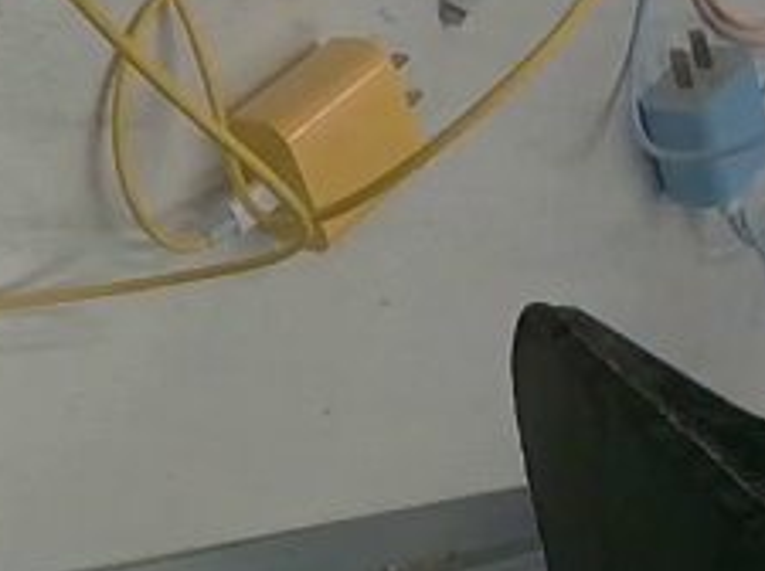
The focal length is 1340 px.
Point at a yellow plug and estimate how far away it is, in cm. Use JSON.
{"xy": [331, 120], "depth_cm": 35.1}
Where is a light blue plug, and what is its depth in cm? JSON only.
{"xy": [702, 110], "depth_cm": 45.7}
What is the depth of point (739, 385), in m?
0.547
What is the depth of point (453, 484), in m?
0.446
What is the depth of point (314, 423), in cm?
40.0
